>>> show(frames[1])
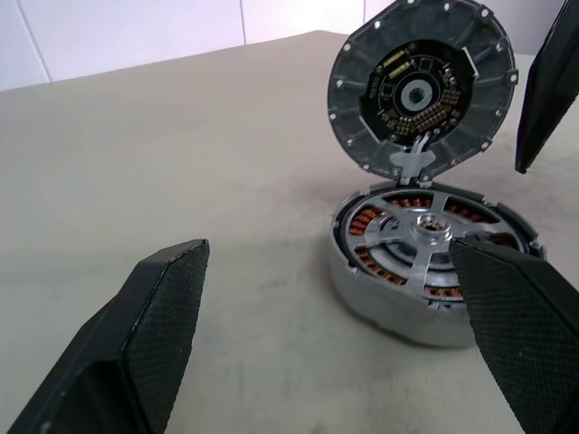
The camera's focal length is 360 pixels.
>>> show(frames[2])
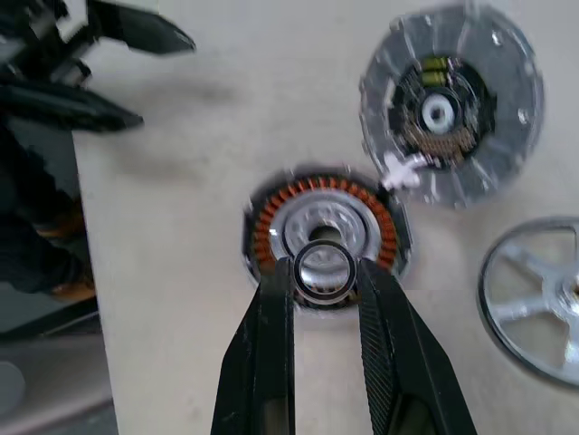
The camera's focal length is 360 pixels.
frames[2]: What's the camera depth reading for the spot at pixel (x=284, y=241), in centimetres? 18
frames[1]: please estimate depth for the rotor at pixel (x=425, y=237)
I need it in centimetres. 16
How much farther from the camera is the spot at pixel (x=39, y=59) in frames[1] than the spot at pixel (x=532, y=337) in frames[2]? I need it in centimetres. 40
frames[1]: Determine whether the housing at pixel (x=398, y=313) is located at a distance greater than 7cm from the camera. yes
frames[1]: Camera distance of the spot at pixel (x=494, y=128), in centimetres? 17
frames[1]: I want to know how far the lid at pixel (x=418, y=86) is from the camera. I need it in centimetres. 17
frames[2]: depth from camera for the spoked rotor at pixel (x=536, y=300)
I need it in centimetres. 16
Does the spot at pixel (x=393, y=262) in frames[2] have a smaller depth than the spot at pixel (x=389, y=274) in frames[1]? no
